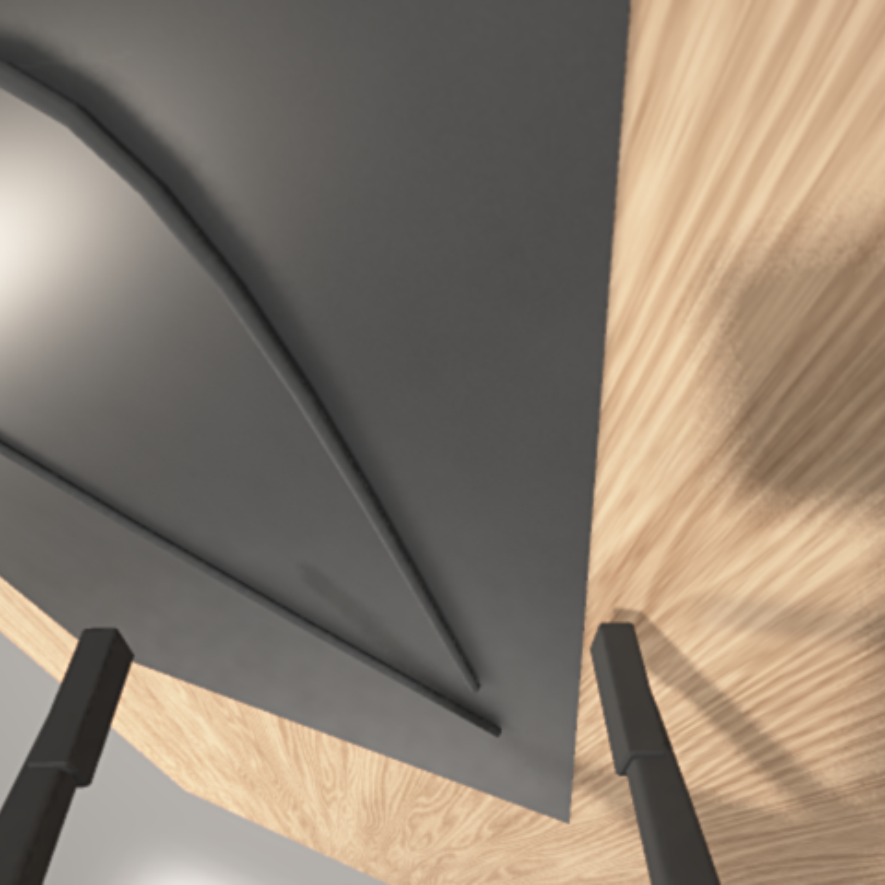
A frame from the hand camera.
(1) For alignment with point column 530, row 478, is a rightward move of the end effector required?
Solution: yes
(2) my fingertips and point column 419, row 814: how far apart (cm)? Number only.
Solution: 31.8
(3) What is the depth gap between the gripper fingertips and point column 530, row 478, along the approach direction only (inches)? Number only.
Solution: 0.4
